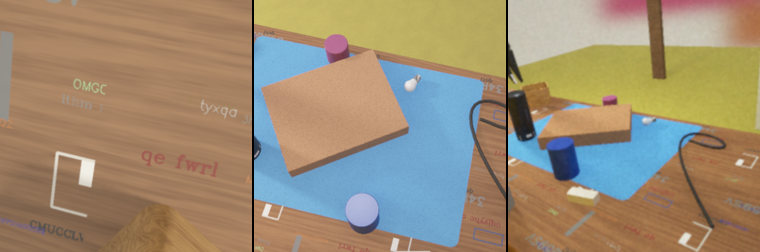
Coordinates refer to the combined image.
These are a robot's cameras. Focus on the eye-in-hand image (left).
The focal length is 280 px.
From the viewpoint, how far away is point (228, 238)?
0.205 metres

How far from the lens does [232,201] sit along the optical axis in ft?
0.652

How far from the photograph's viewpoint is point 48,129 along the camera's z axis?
217 millimetres

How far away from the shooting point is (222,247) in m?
0.208

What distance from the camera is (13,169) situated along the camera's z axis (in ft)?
0.759

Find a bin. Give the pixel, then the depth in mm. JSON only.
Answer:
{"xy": [171, 249], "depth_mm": 164}

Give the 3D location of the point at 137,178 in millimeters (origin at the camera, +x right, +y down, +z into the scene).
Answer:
(9, 39, 210)

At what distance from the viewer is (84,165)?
0.217 meters

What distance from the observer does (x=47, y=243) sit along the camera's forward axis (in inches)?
9.44

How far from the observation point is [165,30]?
0.185m

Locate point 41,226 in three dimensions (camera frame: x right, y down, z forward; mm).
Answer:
(-70, 84, 237)
